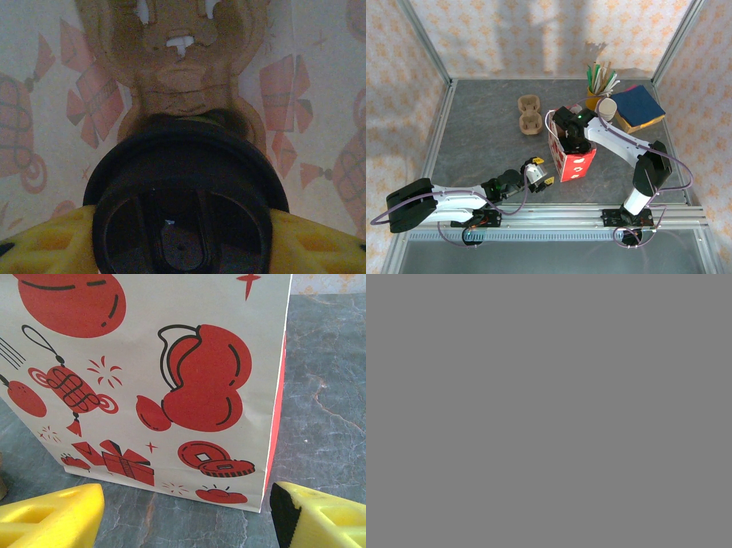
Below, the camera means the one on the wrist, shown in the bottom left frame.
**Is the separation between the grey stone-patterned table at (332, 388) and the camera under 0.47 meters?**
Yes.

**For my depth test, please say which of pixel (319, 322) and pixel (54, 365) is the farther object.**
Pixel (319, 322).

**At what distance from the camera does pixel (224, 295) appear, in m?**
0.086 meters.

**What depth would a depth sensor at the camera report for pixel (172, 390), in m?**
0.125 meters.

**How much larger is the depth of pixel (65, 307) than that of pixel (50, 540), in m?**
0.044 meters.

